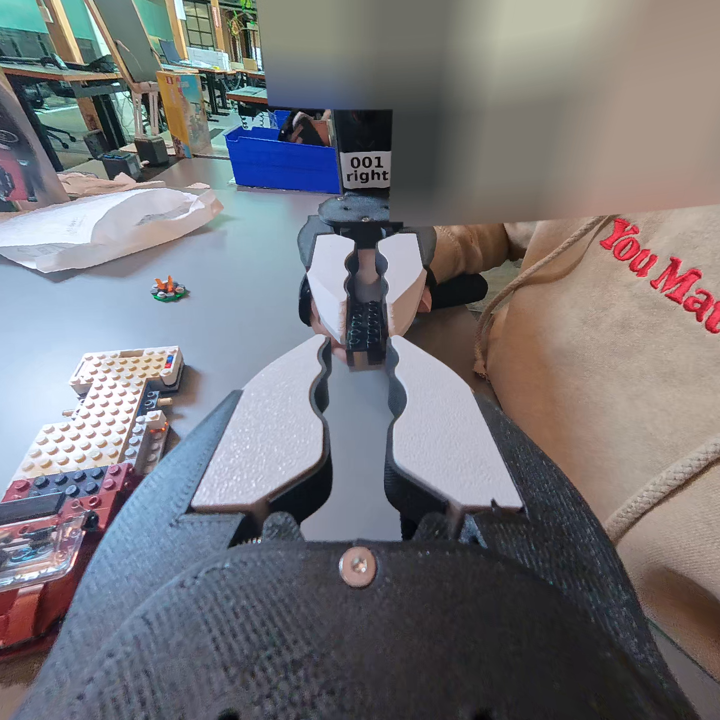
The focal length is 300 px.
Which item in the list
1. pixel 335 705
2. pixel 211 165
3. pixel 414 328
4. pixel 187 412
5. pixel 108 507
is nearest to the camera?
pixel 335 705

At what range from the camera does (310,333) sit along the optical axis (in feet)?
1.00

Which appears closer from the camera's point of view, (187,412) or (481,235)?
(187,412)

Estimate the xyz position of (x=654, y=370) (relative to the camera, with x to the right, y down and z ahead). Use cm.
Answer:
(15.3, 0.6, 15.7)

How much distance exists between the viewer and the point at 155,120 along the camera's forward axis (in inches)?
38.79

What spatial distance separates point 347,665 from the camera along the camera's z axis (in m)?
0.04

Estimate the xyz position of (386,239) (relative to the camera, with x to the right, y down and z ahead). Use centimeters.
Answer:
(1.7, -8.0, 20.1)

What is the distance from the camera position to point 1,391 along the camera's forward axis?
0.726 ft

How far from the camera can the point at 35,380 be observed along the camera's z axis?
0.760ft

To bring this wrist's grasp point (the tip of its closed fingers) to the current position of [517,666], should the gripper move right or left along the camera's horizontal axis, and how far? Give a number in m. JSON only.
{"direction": "right", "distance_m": 0.021}

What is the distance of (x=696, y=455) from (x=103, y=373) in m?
0.34

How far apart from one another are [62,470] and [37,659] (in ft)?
0.27

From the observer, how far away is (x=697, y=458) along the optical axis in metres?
0.12

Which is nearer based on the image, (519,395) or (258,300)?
(519,395)

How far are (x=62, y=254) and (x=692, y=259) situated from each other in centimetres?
53.1

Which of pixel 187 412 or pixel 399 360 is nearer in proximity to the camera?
pixel 399 360

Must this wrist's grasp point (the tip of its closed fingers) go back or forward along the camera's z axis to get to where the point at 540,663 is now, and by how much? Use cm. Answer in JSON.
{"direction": "back", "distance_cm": 10.4}

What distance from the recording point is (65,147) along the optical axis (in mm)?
3282

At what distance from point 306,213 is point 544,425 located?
20.76 inches

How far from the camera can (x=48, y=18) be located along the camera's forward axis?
328.8 cm

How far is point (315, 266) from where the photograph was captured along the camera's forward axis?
0.598 feet

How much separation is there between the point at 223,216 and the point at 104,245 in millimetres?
201

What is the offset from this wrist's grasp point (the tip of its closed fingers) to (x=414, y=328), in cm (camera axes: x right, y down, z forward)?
(6.1, -2.5, 18.6)

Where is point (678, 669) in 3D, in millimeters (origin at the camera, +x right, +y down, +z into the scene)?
(153, 149, 146)

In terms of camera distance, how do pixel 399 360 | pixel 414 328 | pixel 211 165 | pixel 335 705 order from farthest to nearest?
pixel 211 165 > pixel 414 328 > pixel 399 360 > pixel 335 705

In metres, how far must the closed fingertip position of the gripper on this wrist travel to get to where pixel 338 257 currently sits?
0.07
